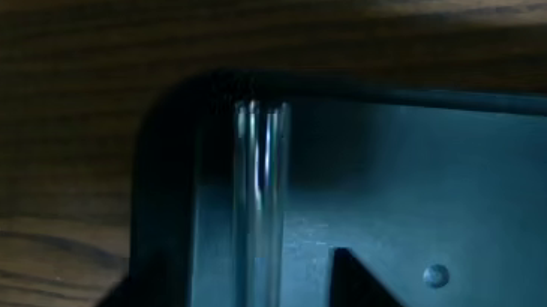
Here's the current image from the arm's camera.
- the black tray seen at <528, 199> forward offset from the fingertips along the tool axis: 60 mm.
- side offset from the jaws to the black tray seen at <528, 199>: Right: 92 mm.
